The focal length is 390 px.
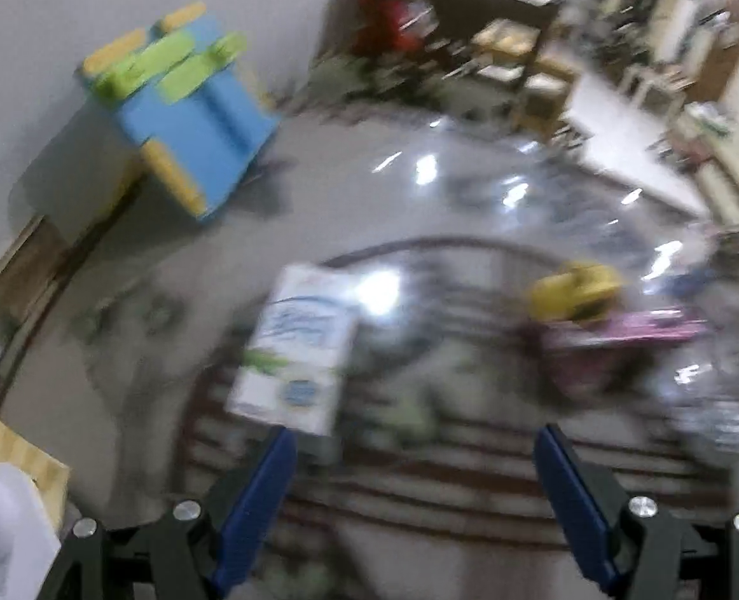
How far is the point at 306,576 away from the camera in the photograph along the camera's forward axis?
17.5 centimetres

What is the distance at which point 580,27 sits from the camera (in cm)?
420.5

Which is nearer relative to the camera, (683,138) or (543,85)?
(543,85)

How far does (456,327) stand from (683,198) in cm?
289.2

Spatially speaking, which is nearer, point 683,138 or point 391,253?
point 391,253

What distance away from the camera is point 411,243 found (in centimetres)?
33.7

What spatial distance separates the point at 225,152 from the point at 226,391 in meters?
0.244

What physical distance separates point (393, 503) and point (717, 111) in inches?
167.97

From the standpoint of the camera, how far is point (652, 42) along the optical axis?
3057mm

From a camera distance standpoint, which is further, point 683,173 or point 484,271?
point 683,173

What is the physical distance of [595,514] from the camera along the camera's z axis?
0.212 ft

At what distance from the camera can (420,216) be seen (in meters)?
0.361

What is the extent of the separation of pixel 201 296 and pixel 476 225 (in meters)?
0.253

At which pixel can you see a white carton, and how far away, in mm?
(293, 355), 218 mm

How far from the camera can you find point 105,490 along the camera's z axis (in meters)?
0.189

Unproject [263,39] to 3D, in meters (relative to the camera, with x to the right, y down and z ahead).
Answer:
(-0.200, -0.460, 0.561)

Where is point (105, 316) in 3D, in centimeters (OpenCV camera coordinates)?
(-21.9, 0.9, 26.9)

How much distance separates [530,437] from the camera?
23.3 cm
